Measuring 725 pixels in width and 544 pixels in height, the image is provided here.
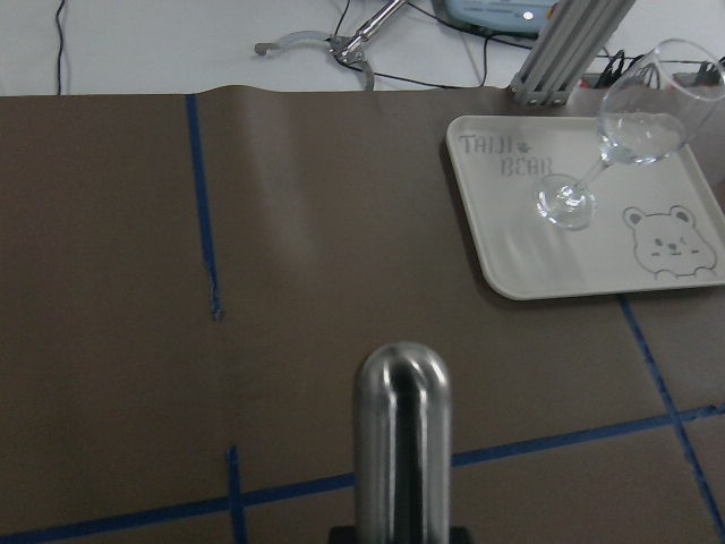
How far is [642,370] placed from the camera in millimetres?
502

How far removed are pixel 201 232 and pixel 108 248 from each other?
0.078m

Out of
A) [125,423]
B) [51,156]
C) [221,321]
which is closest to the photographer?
[125,423]

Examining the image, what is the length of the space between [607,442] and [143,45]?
715 millimetres

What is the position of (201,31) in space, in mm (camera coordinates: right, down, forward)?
(-223, -335, 723)

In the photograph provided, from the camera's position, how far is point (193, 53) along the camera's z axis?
70.3 centimetres

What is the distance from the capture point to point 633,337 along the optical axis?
51.6cm

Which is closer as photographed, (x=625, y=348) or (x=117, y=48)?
(x=625, y=348)

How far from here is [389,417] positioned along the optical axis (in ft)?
0.395

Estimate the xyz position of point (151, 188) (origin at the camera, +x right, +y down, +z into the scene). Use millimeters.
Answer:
(-195, -80, 486)

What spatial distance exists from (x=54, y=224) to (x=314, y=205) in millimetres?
228

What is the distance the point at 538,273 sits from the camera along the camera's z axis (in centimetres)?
52.4

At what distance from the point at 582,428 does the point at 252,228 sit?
0.348 m

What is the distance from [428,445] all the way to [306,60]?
704 millimetres

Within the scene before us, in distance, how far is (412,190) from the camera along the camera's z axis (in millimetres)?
540

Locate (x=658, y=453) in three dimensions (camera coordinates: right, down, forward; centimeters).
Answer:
(26.4, 16.0, 47.0)

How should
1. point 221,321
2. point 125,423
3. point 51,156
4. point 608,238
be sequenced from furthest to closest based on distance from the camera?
point 608,238, point 51,156, point 221,321, point 125,423

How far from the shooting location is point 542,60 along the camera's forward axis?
569mm

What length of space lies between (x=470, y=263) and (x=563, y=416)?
0.162m

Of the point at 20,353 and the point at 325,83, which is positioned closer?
the point at 20,353

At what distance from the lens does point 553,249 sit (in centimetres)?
54.0

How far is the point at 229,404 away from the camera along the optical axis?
42.1 cm
